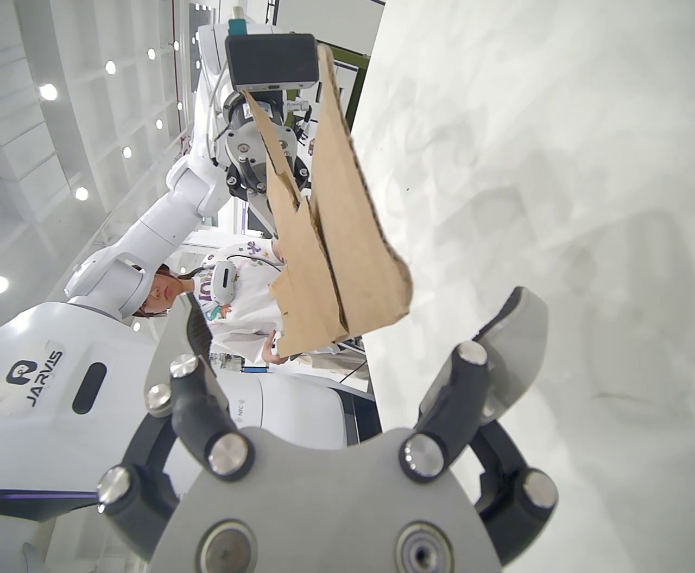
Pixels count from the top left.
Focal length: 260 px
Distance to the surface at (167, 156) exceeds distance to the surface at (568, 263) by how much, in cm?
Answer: 563.2
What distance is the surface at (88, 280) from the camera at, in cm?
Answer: 45.8
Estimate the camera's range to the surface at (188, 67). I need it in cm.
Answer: 543.6
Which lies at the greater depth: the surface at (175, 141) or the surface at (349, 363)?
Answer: surface at (175, 141)
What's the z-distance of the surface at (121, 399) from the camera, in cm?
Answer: 34.4
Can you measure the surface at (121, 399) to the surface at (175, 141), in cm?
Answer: 733.4
